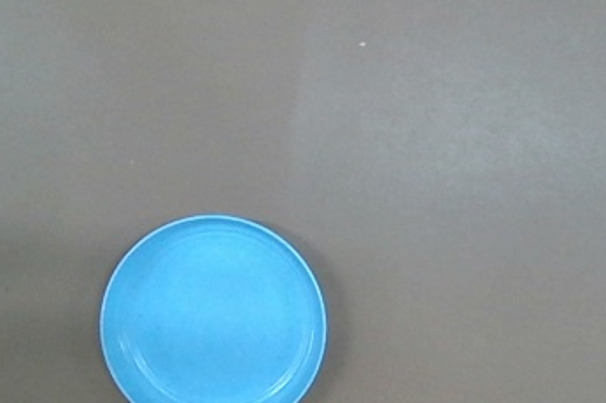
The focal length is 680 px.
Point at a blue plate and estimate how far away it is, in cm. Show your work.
Position in the image: (212, 307)
Opposite edges: (100, 326), (324, 326)
Apparent span = 324 - 100 = 224 px
Actual span ≈ 19.7 cm
Depth = focal length * actual span / apparent span = 680 * 19.7 / 224 = 59.8 cm
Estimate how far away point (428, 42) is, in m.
0.609
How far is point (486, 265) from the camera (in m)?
0.617
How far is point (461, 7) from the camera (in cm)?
60.8
